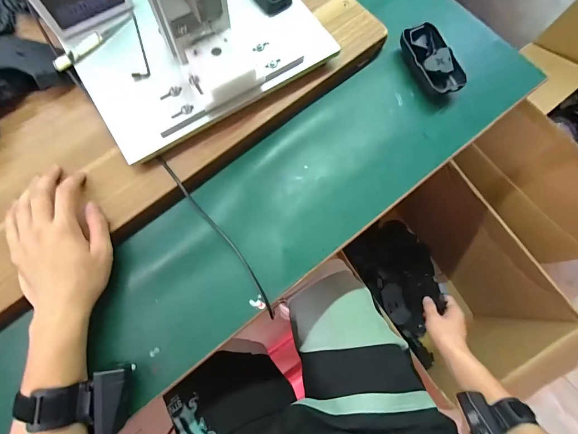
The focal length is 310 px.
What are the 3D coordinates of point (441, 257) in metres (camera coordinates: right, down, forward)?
(0.539, 0.146, 1.150)

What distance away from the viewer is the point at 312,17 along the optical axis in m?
0.420

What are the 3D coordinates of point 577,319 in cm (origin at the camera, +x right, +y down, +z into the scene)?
(66.1, 23.7, 75.9)

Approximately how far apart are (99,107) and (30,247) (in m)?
0.181

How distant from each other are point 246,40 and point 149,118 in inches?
6.18

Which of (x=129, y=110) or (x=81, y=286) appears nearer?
(x=81, y=286)

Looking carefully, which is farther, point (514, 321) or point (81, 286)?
point (514, 321)

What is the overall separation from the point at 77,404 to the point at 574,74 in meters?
1.231

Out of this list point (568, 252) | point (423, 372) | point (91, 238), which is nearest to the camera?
point (91, 238)

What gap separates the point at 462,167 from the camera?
0.878m

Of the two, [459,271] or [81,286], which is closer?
[81,286]

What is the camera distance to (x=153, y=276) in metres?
0.373

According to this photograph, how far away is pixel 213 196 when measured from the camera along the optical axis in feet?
1.281

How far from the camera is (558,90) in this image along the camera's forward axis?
0.898 meters

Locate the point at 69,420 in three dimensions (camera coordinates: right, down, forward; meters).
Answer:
(-0.217, 0.200, 0.286)

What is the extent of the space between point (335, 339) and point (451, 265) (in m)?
0.793

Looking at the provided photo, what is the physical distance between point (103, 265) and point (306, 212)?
0.816 ft

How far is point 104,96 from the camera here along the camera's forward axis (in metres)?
0.377

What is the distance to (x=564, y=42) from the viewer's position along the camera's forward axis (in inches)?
35.01

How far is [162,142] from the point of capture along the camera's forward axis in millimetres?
363

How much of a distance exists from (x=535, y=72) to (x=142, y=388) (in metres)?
0.666

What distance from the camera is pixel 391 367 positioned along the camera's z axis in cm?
53.7

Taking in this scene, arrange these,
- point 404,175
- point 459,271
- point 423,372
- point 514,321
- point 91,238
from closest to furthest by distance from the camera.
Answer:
point 91,238
point 404,175
point 423,372
point 514,321
point 459,271
